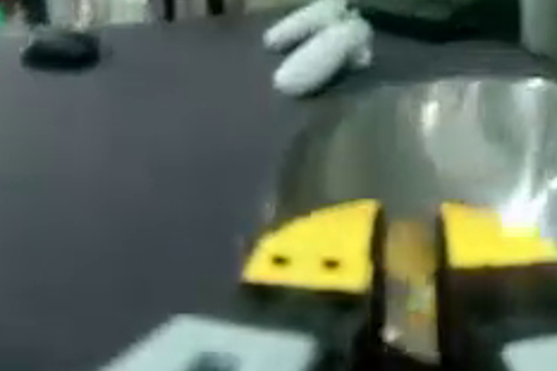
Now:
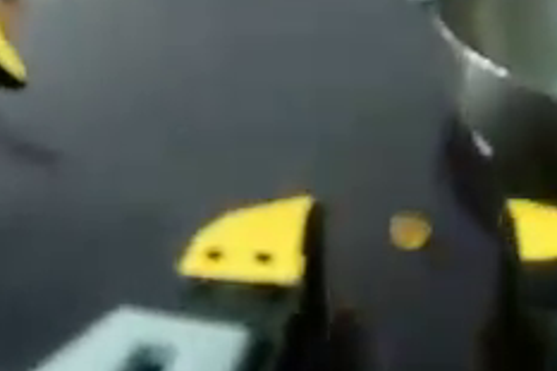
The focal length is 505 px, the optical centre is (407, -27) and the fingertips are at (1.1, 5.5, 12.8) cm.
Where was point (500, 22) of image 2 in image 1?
[357, 154]
